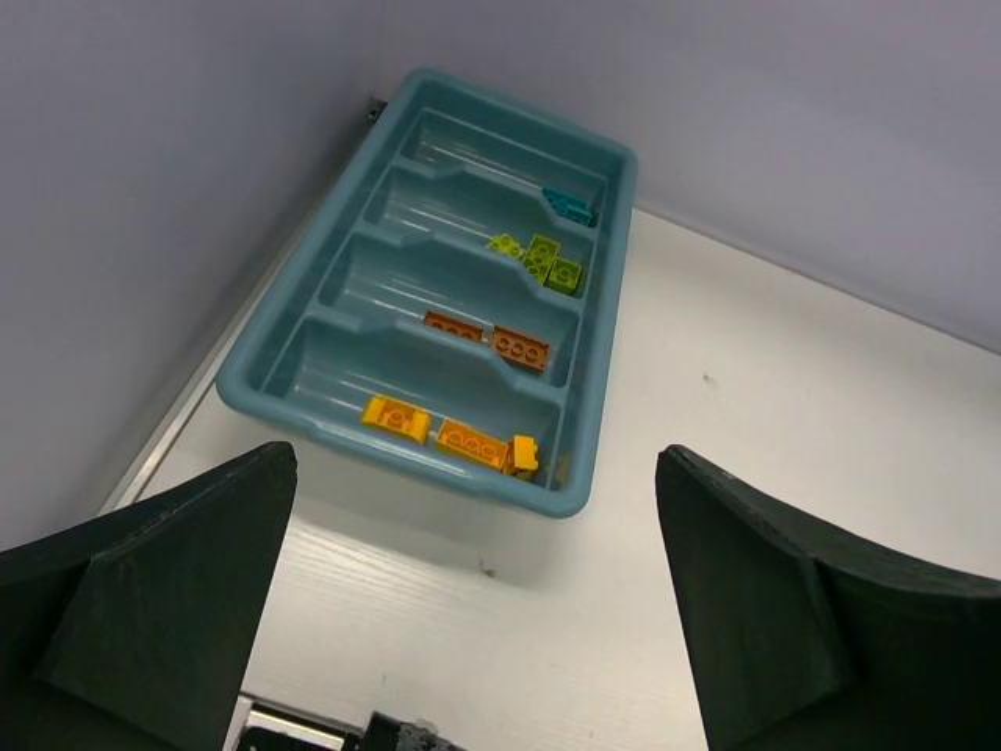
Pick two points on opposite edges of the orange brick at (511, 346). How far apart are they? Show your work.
Physical size: about 6.2 cm
Edges: (490, 339), (546, 358)
Size in pixels = sqrt((546 - 490)^2 + (358 - 339)^2) = 59 px
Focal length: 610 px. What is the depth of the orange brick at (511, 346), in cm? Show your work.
Depth = focal length * physical size / size in pixels = 610 * 6.2 / 59 = 64.1 cm
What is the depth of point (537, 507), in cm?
45.9
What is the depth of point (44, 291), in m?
0.351
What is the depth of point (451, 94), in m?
0.738
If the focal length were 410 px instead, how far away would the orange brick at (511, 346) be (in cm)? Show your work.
Depth = focal length * physical size / size in pixels = 410 * 6.2 / 59 = 43.1 cm
